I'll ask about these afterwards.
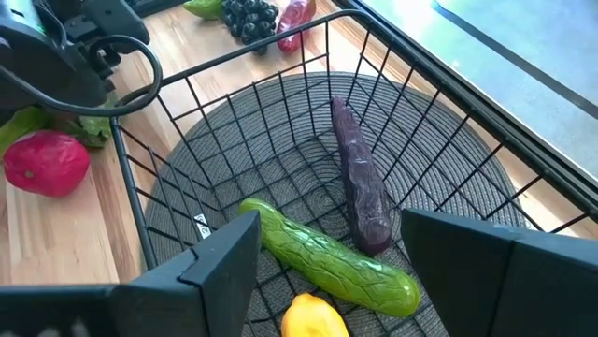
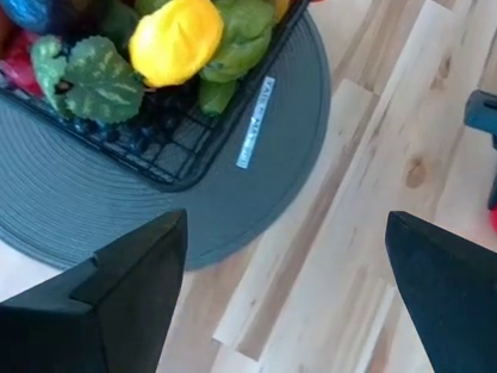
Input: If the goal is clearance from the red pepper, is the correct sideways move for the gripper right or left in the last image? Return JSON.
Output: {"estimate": "right"}
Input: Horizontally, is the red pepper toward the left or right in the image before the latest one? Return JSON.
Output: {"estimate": "left"}
